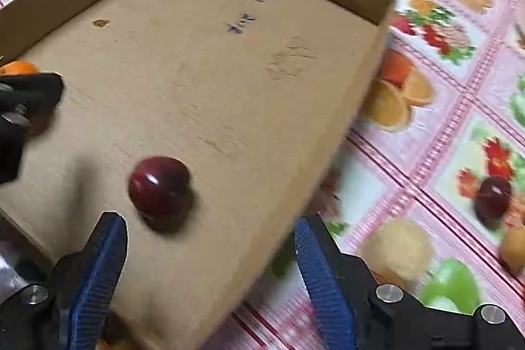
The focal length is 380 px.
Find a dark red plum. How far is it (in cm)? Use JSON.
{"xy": [159, 185], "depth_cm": 15.9}
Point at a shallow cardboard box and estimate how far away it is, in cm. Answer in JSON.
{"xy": [198, 69], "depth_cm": 23.5}
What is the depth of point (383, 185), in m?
0.20
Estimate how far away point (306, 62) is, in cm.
24.9
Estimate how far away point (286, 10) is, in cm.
28.6
